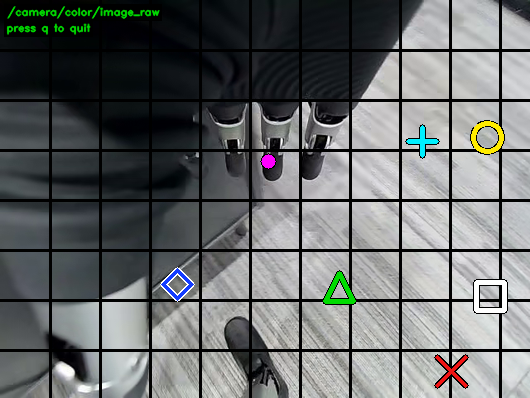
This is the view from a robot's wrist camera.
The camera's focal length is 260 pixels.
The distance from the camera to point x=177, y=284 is 600 mm.
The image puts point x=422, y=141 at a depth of 680 mm.
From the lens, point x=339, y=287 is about 574 mm away.
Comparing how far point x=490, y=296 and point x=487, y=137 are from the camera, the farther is point x=487, y=137.
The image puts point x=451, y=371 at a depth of 508 mm.
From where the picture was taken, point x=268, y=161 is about 176 mm away.
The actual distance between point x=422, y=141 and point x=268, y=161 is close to 679 mm.
